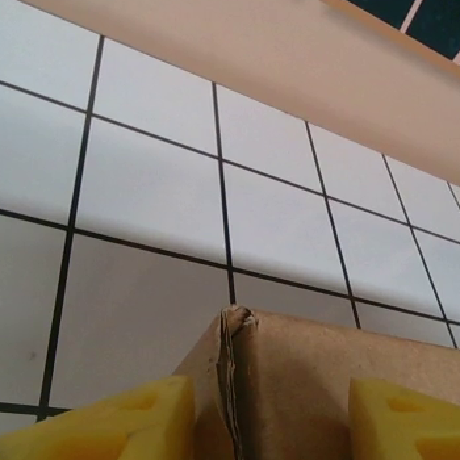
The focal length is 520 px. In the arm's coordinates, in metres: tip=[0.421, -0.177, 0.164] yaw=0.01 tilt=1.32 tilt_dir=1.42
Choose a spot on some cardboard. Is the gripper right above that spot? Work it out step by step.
Cardboard: at (271, 375)
Going straight down, the gripper lands at: (266, 406)
Error right in the image ≈ 0.001 m
Error up in the image ≈ 0.006 m
Image right, in the arm's axes = (cos(yaw), sin(yaw)) = (cos(0.01), sin(0.01)) = (1.000, 0.010)
Image up, in the arm's axes = (-sin(yaw), cos(yaw)) = (-0.010, 1.000)
Move = error right · image right + error up · image up = 0.001 · (1.000, 0.010) + 0.006 · (-0.010, 1.000) = (0.001, 0.006) m
New position = tip + move = (0.421, -0.177) + (0.001, 0.006) = (0.422, -0.171) m
Length of the move = √(0.001² + 0.006²) = 0.006 m
Lined up (within 0.02 m)? 0.006 < 0.02, so yes
